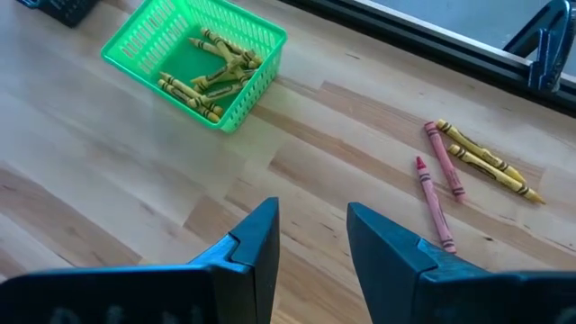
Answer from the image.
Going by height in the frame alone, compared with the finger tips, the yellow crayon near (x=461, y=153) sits higher.
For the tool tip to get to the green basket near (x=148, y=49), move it 6.6 inches to the left, 2.4 inches up and 9.5 inches forward.
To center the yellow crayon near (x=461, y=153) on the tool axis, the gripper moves 5.8 inches to the right and 1.3 inches down.
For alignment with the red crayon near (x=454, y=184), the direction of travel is right.
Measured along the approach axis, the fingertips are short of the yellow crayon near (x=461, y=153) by 6.4 inches.
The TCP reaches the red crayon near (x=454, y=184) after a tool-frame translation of 5.4 inches to the right, 2.2 inches down and 5.8 inches forward.
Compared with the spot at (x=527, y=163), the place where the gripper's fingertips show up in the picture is lower.
